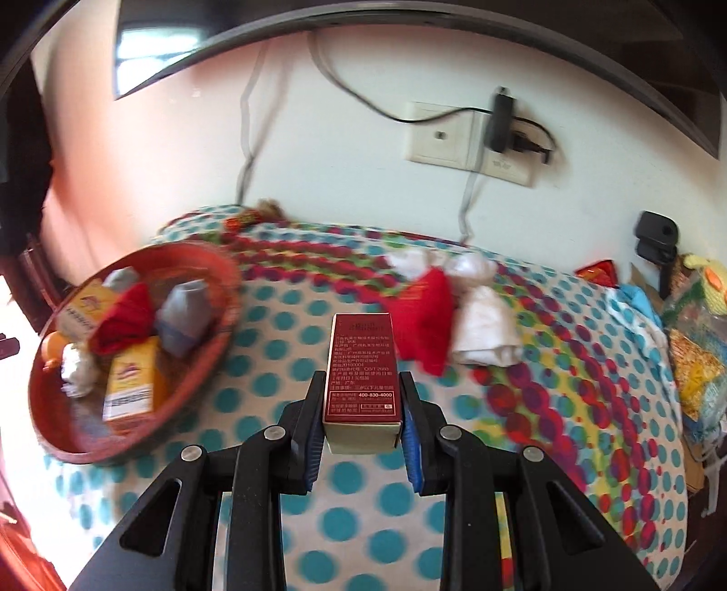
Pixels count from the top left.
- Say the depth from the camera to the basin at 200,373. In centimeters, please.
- That's 17.5 centimeters.
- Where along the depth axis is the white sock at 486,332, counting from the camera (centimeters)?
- Its depth is about 21.5 centimeters.
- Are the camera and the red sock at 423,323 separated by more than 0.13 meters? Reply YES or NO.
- YES.
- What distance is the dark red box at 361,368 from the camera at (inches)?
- 4.3 inches.
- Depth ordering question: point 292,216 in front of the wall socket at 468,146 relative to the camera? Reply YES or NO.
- NO.
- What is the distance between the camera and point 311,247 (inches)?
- Maybe 14.9 inches.
